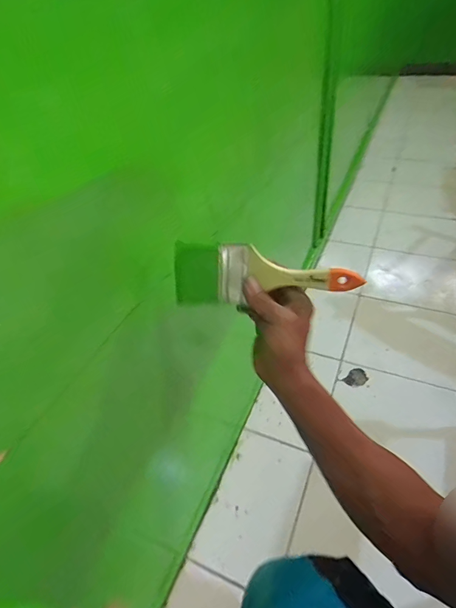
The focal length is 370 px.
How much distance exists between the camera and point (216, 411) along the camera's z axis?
0.992 m

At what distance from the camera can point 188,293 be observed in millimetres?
435

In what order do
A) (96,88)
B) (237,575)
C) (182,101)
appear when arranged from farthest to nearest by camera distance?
1. (182,101)
2. (96,88)
3. (237,575)

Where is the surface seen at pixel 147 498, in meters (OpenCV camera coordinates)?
(-0.174, 0.421, 0.796)

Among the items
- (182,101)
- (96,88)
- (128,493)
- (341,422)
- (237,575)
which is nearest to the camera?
(341,422)

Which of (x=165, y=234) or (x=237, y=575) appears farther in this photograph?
(x=165, y=234)

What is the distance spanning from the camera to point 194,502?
814 mm

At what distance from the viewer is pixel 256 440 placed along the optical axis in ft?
2.998

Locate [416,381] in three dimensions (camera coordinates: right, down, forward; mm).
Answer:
(519, 213, 1014)

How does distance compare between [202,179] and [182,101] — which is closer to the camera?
[182,101]

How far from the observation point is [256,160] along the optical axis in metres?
1.319

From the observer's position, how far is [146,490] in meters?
0.812

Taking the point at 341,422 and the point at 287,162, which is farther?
the point at 287,162

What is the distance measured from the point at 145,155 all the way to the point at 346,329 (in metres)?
0.936

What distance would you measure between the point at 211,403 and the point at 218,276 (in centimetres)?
66.9

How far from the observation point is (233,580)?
71.2cm

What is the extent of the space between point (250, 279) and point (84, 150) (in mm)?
1084

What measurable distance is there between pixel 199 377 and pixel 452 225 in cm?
130.7

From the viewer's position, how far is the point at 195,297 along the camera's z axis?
434mm

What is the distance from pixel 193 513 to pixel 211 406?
10.72 inches

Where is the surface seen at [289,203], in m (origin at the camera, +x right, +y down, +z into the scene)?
(0.238, -0.392, 1.435)

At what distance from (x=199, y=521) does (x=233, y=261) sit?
0.644 metres

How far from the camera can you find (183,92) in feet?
4.279
